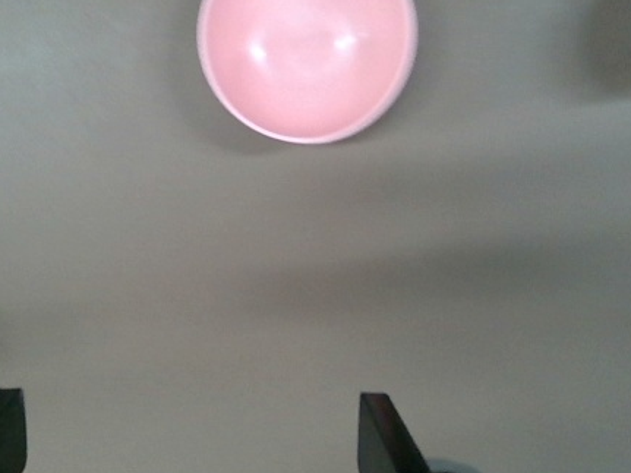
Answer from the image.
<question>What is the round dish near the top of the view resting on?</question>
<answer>It is resting on a plain grey surface.</answer>
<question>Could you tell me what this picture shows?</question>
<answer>A shiny pink bowl, partly cut off by the top edge, sits on a plain grey surface, with dark gripper fingers and a sliver of a greyish rounded object at the bottom edge.</answer>
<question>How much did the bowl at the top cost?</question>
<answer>I can't tell its price from the photo.</answer>
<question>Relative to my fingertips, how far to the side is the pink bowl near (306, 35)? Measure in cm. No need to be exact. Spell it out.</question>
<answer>six centimetres to the right</answer>
